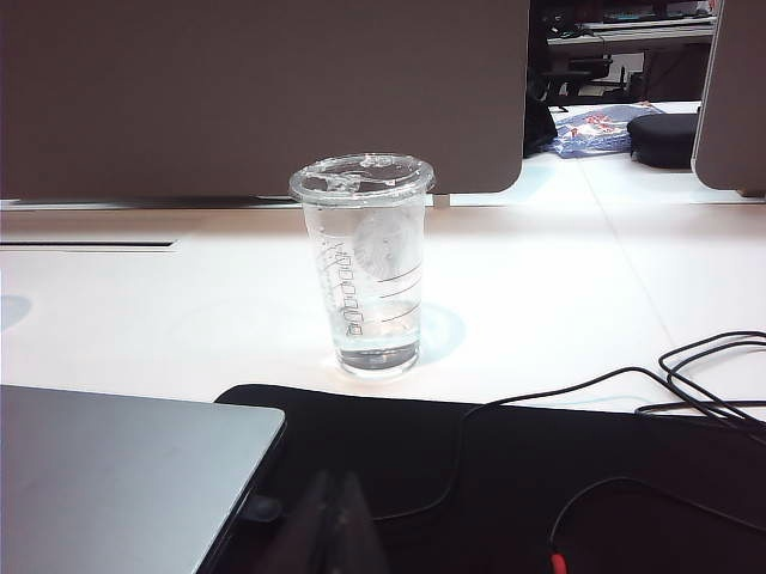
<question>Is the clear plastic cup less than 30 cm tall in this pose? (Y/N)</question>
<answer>Y.</answer>
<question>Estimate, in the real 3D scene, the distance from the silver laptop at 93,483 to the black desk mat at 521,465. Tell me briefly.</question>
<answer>23.3 cm or so.</answer>
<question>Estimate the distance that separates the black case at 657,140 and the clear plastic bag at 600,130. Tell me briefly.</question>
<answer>Estimated: 15.4 cm.</answer>
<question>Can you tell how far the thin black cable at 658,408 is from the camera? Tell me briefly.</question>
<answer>Roughly 35.4 cm.</answer>
